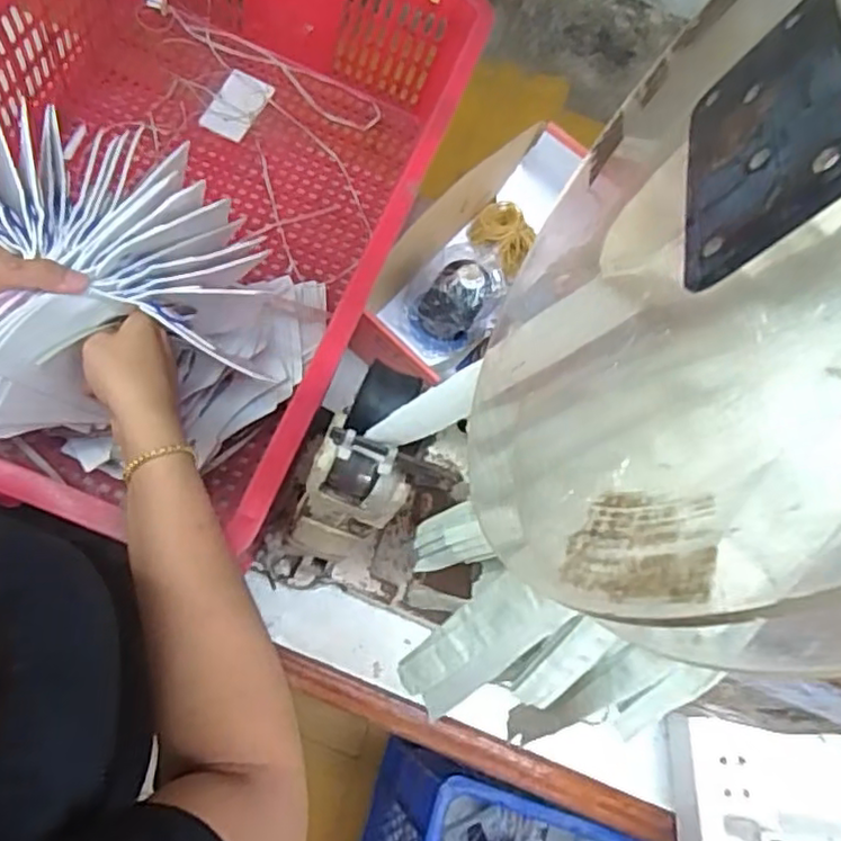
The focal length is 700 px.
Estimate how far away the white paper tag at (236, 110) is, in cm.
82.4
